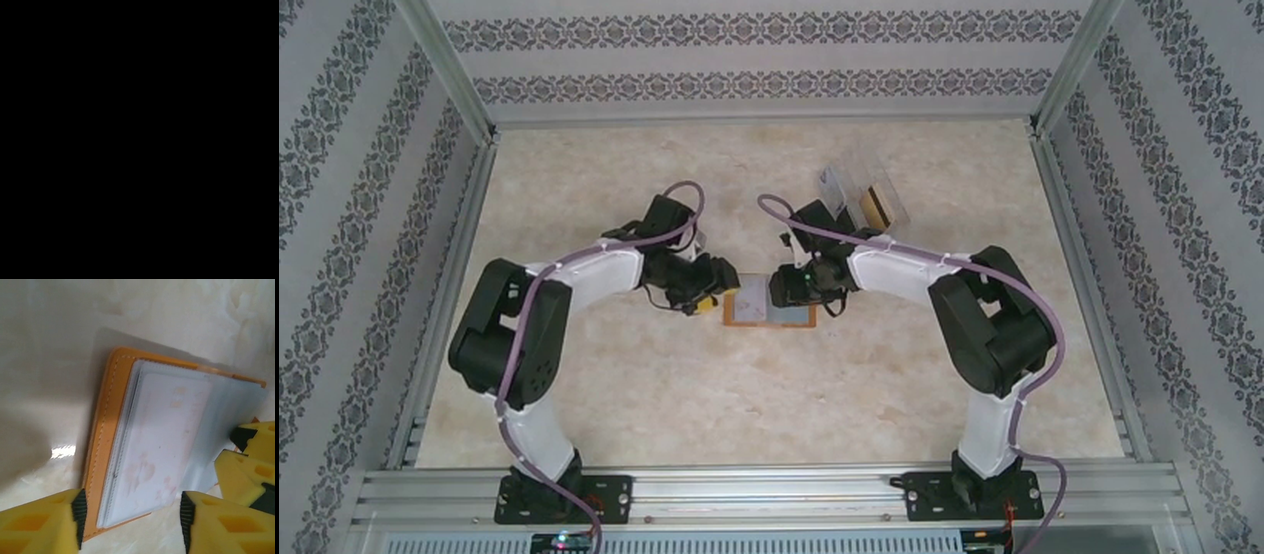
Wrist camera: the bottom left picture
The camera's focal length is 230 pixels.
please estimate depth for the card holder at column 102, row 445
106 mm
The spot at column 77, row 467 closer than 70 mm to the lens? Answer yes or no.
no
Range to the spot at column 199, row 345?
132 mm
which is nearer, the spot at column 231, row 348 or the spot at column 25, row 338
the spot at column 25, row 338
Guess how far the spot at column 243, row 513 is from the lens.
70 mm
how far away is the spot at column 231, row 504 from the camera in this shot
77 mm
